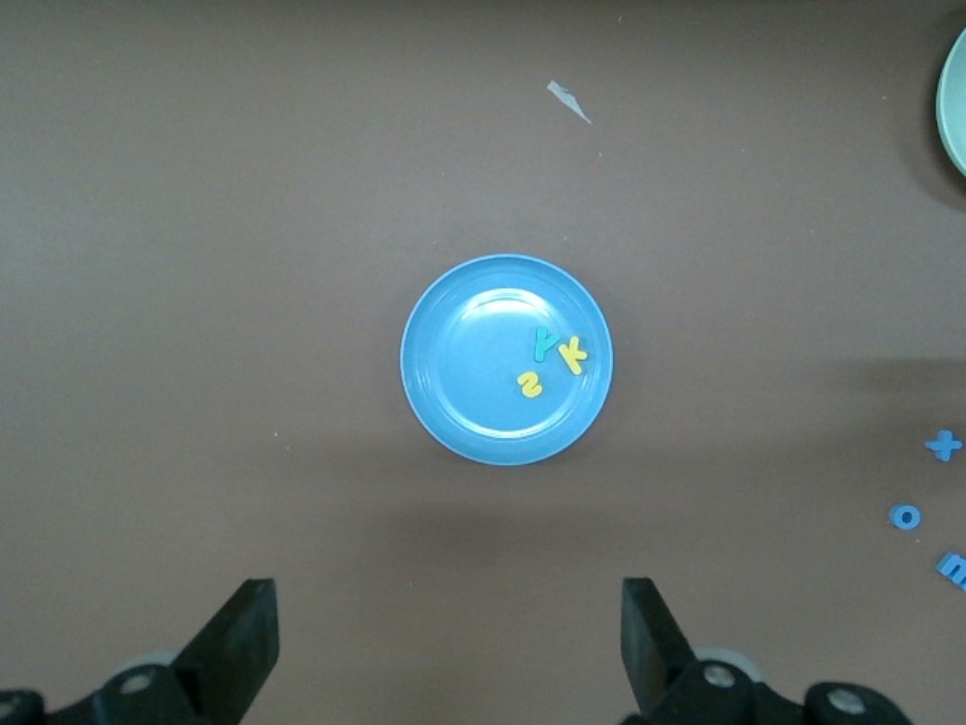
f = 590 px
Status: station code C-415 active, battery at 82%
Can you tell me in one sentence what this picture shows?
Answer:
A blue plate holding a few small colourful letter or number pieces sits on a brown surface, with dark gripper fingers at the bottom of the view.
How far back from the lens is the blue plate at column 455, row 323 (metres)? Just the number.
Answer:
0.561
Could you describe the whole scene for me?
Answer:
A plain brown surface is seen from above, with a blue dish near the centre holding two yellow pieces and one teal piece shaped like letters or numbers. A few blue pieces lie toward the right edge, where part of a pale turquoise dish is also visible at the top. Two black gripper fingers reach in from the bottom, and a small pale scrap lies near the top.
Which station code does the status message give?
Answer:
C-415
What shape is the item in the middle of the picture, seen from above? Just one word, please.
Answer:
Round
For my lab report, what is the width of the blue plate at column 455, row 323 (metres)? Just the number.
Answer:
0.198
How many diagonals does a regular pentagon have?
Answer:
A regular pentagon has five diagonals.
